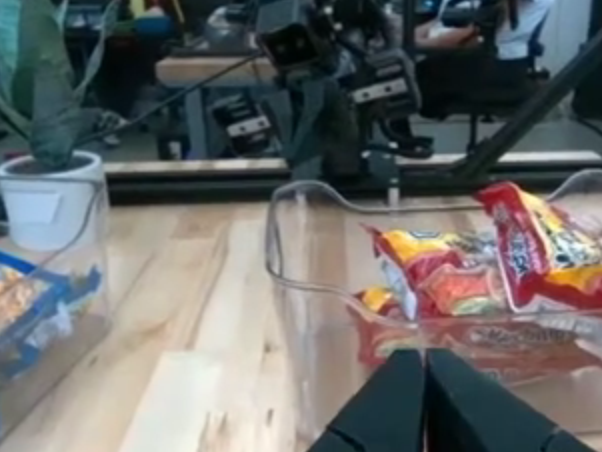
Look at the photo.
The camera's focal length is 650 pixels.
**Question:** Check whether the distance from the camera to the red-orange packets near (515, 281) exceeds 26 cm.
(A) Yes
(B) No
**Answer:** A

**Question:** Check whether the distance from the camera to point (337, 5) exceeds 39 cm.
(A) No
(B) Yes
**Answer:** B

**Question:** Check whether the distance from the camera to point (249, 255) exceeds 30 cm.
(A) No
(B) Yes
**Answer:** B

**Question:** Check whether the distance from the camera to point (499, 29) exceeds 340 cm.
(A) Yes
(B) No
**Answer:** B

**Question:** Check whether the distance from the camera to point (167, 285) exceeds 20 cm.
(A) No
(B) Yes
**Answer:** B

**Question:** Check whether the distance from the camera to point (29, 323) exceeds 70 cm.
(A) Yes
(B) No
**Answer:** B

